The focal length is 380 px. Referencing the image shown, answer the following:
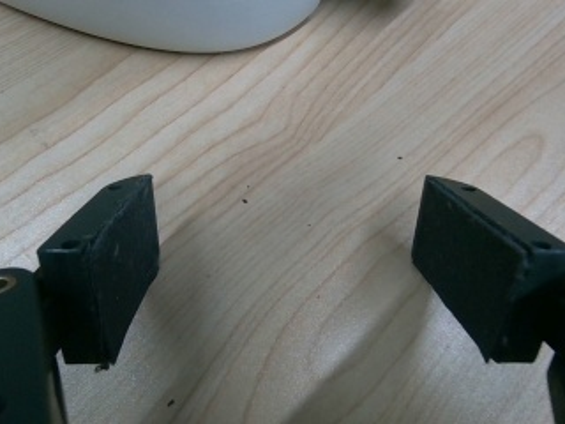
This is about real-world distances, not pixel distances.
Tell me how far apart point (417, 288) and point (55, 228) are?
100 millimetres

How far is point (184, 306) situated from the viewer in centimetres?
9.7

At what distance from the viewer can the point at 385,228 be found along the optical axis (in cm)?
11.0

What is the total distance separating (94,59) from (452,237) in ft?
0.417

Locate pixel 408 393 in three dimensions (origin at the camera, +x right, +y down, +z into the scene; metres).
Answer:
(0.030, 0.043, 0.092)

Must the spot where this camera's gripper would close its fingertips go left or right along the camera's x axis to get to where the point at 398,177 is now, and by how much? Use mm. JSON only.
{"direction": "right", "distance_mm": 36}

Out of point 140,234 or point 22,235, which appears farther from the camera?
point 22,235

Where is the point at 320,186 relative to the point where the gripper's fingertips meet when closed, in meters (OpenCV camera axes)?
(0.012, -0.003, 0.007)

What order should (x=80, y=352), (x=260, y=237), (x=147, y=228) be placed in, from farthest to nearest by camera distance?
(x=260, y=237) → (x=147, y=228) → (x=80, y=352)

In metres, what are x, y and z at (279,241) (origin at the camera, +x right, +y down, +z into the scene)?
(-0.001, 0.008, 0.107)

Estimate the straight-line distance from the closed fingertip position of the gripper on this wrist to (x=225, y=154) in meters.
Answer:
0.023

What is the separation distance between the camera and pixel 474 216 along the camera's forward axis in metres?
0.075

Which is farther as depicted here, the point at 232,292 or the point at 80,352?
the point at 232,292

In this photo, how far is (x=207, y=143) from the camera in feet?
0.389

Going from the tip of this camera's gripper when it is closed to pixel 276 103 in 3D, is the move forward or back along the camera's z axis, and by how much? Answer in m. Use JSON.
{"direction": "forward", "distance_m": 0.019}

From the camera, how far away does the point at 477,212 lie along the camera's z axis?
0.246ft

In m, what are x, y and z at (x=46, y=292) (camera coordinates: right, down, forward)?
(-0.038, 0.013, 0.060)

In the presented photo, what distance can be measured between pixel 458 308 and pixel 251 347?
0.157ft

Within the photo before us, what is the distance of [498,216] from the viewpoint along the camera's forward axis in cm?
7.3

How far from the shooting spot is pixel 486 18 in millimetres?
151

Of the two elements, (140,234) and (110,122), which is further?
(110,122)

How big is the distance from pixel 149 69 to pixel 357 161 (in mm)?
78

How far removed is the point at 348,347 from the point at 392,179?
0.168 ft

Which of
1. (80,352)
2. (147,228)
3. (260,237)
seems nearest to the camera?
(80,352)

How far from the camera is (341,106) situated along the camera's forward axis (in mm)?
128

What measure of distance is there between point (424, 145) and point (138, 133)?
0.090 metres

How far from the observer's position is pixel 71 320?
6.2cm
